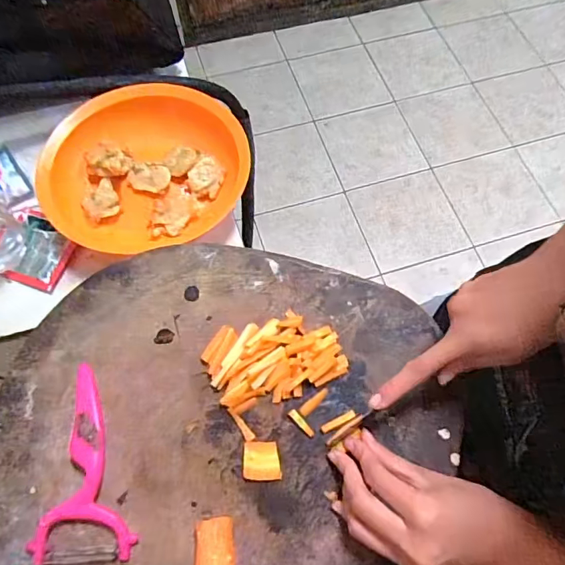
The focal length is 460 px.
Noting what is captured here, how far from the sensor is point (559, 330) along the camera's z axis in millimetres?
269

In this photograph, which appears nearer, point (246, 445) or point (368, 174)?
point (246, 445)

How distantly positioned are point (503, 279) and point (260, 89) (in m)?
1.44

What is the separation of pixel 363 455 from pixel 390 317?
0.382 ft

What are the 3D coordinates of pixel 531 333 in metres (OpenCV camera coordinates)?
(0.162, 0.033, 0.302)

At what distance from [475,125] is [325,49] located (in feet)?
1.97

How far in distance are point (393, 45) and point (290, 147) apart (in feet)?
1.97

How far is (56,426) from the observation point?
1.166 ft

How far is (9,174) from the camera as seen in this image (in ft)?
1.65

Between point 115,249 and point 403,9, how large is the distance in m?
1.78

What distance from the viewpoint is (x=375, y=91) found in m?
1.60

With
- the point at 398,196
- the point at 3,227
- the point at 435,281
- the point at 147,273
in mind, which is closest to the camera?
the point at 147,273

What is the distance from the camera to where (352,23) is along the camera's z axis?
1.76 meters

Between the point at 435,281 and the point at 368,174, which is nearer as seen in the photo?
the point at 435,281

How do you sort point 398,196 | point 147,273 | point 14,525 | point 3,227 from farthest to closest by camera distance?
point 398,196 → point 3,227 → point 147,273 → point 14,525

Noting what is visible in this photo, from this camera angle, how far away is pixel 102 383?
14.37 inches

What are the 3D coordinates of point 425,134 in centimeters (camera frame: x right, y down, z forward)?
(47.2, -48.9, 153.5)

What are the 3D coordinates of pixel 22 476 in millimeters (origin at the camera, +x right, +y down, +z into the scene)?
(-191, 142, 341)

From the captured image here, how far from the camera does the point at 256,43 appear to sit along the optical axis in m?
1.68

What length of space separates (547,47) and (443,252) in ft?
3.22

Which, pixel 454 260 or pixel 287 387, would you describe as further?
pixel 454 260

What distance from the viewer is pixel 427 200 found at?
1442mm

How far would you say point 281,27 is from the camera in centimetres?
171.2
